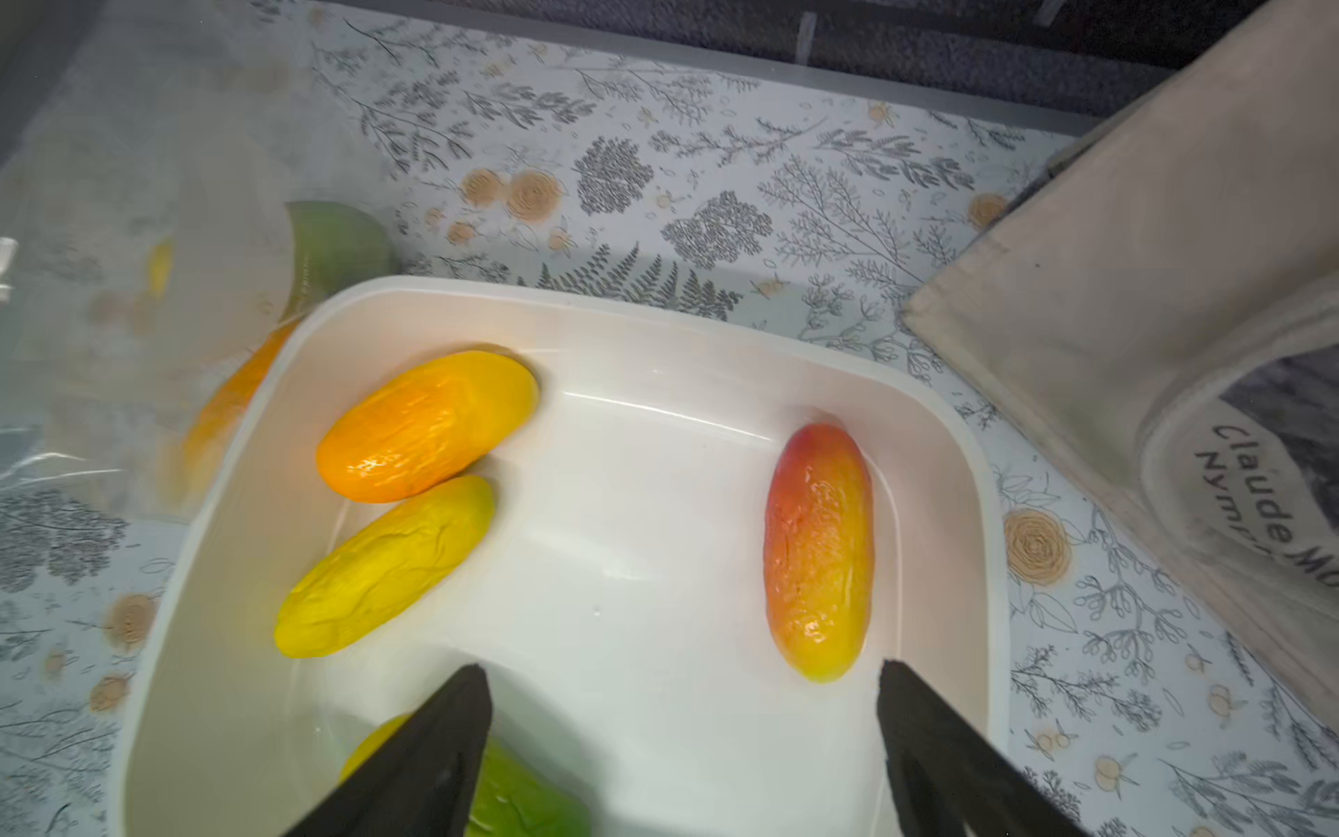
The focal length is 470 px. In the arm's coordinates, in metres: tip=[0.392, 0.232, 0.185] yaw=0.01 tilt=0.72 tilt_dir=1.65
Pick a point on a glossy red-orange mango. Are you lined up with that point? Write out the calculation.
Glossy red-orange mango: at (819, 549)
Going straight down, the gripper lands at: (695, 602)
Offset right in the picture ≈ 0.060 m
Offset up in the picture ≈ 0.027 m
Picture right, in the arm's axes = (cos(yaw), sin(yaw)) = (cos(0.01), sin(0.01)) = (1.000, 0.010)
Picture up, in the arm's axes = (-sin(yaw), cos(yaw)) = (-0.010, 1.000)
Move = offset right × picture right + offset up × picture up = 0.060 × (1.000, 0.010) + 0.027 × (-0.010, 1.000) = (0.060, 0.028) m
Target = tip + move = (0.392, 0.232) + (0.060, 0.028) = (0.452, 0.260) m
Length of the move = √(0.060² + 0.028²) = 0.066 m
Lined up (within 0.02 m)? 0.066 ≥ 0.02, so no
